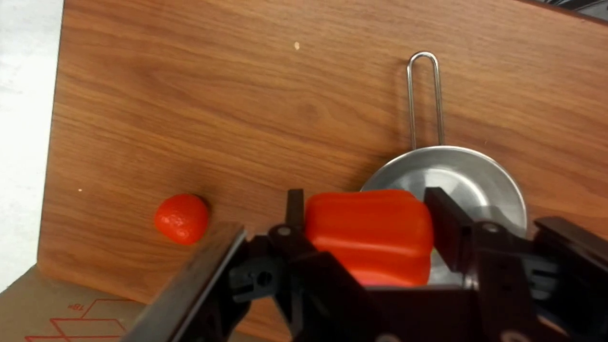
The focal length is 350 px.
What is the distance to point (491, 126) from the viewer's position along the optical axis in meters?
0.28

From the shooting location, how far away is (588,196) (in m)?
0.28

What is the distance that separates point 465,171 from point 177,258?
259 millimetres

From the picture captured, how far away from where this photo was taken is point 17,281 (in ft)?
1.11

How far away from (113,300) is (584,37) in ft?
1.50

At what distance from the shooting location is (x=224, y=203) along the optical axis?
1.007 ft

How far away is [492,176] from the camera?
0.882 ft

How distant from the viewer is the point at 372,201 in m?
0.16

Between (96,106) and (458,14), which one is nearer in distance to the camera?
(458,14)

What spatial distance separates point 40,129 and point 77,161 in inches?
10.98

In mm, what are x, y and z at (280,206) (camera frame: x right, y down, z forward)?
(-20, 31, 304)

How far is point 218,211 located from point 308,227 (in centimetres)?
17.4

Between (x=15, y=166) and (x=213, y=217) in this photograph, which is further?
(x=15, y=166)

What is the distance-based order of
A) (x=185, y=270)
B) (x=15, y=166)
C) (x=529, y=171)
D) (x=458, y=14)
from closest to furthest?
(x=185, y=270), (x=458, y=14), (x=529, y=171), (x=15, y=166)

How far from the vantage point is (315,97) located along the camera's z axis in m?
0.28

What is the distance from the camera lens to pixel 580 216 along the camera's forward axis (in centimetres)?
28.7

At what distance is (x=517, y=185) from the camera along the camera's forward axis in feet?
0.86

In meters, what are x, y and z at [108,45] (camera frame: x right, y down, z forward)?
(-0.157, -0.101, 0.283)

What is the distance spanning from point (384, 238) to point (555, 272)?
59 millimetres

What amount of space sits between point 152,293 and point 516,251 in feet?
1.04

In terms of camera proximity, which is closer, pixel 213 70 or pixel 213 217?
pixel 213 70

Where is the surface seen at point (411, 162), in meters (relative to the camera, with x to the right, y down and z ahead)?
(0.083, -0.007, 0.272)

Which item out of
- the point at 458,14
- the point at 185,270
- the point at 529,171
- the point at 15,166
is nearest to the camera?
the point at 185,270
